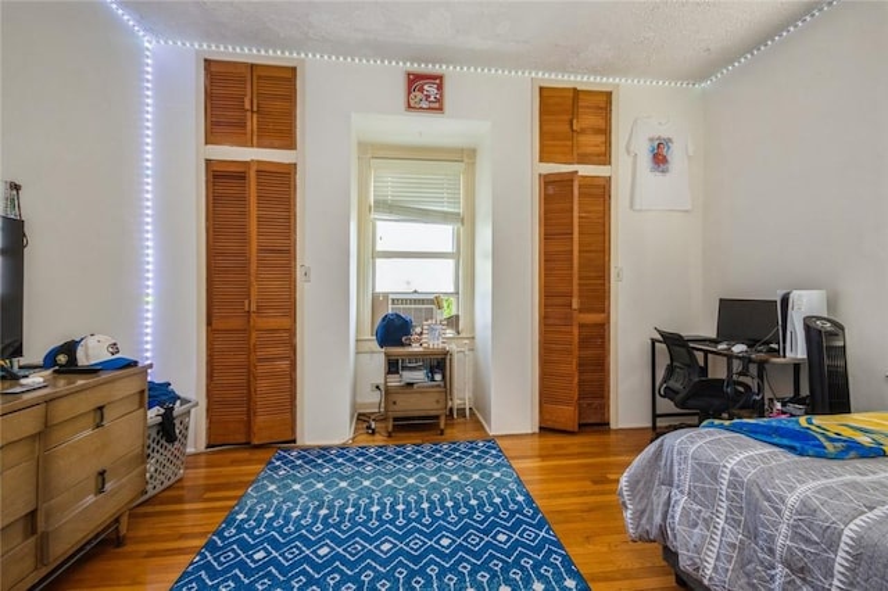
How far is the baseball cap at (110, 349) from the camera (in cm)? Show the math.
Edges: (75, 354), (137, 361)
True span ≈ 30.5 cm
Span in the image = √((137 - 75)² + (361 - 354)²) = 62 px
Focal length ≈ 400 px
Depth = focal length · true span / span in the image = 400 · 30.5 / 62 = 196.8 cm
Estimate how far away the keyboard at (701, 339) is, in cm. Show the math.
Edges: (684, 338), (718, 339)
True span ≈ 28.3 cm
Span in the image = √((718 - 684)² + (339 - 338)²) = 34 px
Depth = focal length · true span / span in the image = 400 · 28.3 / 34 = 332.9 cm
